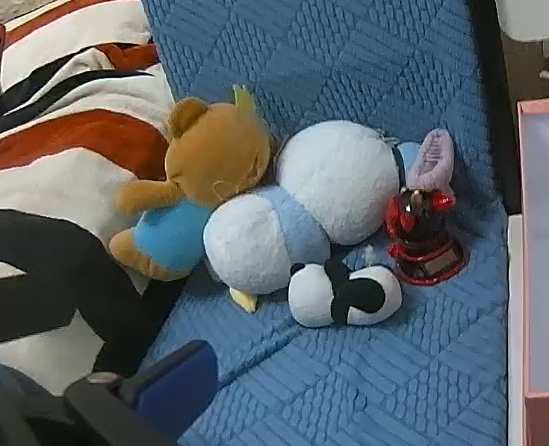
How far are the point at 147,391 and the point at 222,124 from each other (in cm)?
44.8

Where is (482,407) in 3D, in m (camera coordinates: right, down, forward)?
(0.153, 0.141, 0.385)

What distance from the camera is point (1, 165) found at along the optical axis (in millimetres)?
754

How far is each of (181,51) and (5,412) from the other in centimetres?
56.0

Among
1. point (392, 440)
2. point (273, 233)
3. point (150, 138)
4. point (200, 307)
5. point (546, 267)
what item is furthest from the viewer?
point (150, 138)

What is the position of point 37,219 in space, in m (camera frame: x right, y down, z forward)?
(-0.256, -0.004, 0.562)

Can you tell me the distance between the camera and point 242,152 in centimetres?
53.7

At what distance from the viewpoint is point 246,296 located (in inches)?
22.07

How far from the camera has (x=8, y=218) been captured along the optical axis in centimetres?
56.5

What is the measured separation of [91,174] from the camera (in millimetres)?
613

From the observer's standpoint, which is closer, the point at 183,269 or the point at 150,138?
the point at 183,269

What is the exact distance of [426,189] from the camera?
0.482 meters

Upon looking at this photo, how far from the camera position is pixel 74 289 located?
527 millimetres

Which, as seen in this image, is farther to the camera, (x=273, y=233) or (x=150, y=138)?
(x=150, y=138)

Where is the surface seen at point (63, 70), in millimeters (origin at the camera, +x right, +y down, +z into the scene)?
(-333, -228, 795)

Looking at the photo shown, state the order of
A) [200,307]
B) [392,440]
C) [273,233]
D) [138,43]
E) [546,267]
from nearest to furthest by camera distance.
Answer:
[392,440]
[546,267]
[273,233]
[200,307]
[138,43]

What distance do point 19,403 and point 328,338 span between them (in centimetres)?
42.8

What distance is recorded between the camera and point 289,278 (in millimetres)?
541

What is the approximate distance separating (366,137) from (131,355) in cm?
33.3

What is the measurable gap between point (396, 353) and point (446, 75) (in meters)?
0.263

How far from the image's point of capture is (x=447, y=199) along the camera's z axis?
48.1 cm

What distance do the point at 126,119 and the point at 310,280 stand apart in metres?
0.348

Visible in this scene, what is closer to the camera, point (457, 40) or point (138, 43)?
point (457, 40)
